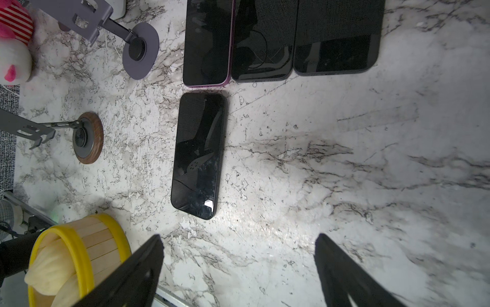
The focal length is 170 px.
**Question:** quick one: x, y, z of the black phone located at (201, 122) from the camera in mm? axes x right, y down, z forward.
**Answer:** (-46, -30, 217)

